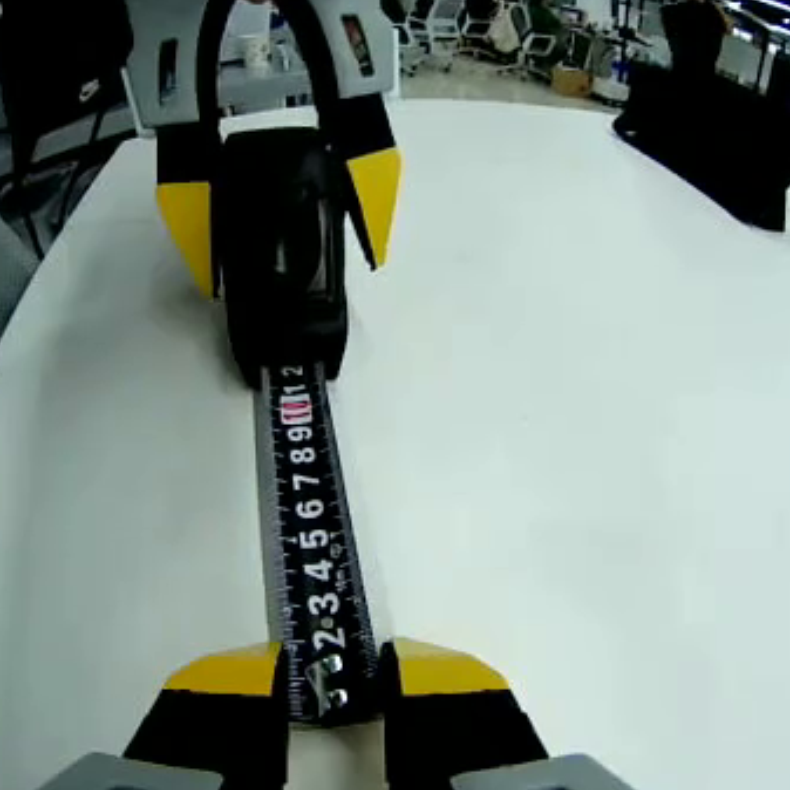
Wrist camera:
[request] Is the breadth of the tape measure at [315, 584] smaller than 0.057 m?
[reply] yes
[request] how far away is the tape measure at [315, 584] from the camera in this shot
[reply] 5.2 in
